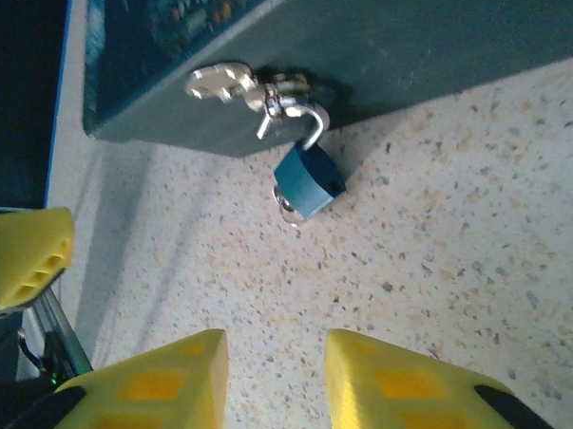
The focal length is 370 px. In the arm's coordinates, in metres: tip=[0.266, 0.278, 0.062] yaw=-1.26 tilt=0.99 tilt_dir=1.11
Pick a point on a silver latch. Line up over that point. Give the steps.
Silver latch: at (219, 81)
Spot straight below the gripper: (385, 326)
Error right in the picture ≈ -0.002 m
Error up in the picture ≈ 0.067 m
Picture right, in the arm's axes = (cos(yaw), sin(yaw)) = (cos(-1.26), sin(-1.26)) = (0.306, -0.952)
Picture up, in the arm's axes = (-sin(yaw), cos(yaw)) = (0.952, 0.306)
Move = error right * picture right + error up * picture up = -0.002 * (0.306, -0.952) + 0.067 * (0.952, 0.306) = (0.063, 0.022) m
Goal = tip + move = (0.266, 0.278) + (0.063, 0.022) = (0.329, 0.300) m
Distance to move = sqrt(0.063^2 + 0.022^2) = 0.067 m
Lined up before moving (within 0.02 m)? 0.067 >= 0.02, so no
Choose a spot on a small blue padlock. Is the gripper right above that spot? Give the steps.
Small blue padlock: at (309, 185)
Spot straight below the gripper: (385, 326)
Error right in the picture ≈ -0.016 m
Error up in the picture ≈ 0.049 m
Picture right, in the arm's axes = (cos(yaw), sin(yaw)) = (cos(-1.26), sin(-1.26)) = (0.306, -0.952)
Picture up, in the arm's axes = (-sin(yaw), cos(yaw)) = (0.952, 0.306)
Move = error right * picture right + error up * picture up = -0.016 * (0.306, -0.952) + 0.049 * (0.952, 0.306) = (0.042, 0.030) m
Goal = tip + move = (0.266, 0.278) + (0.042, 0.030) = (0.308, 0.308) m
Distance to move = sqrt(0.042^2 + 0.030^2) = 0.052 m
Lined up (within 0.02 m)? 0.052 >= 0.02, so no
